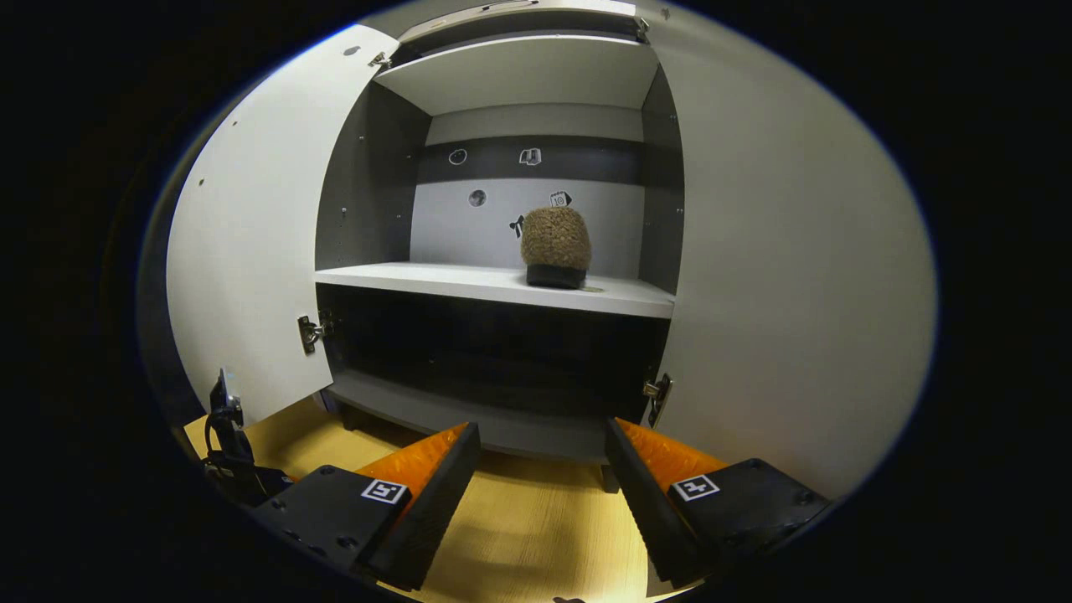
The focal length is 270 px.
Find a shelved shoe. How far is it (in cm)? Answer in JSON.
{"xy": [555, 247], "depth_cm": 24.3}
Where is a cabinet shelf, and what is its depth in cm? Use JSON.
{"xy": [435, 280], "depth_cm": 27.1}
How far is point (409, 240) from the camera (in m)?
0.532
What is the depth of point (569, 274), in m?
0.255
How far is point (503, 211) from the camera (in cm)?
49.7
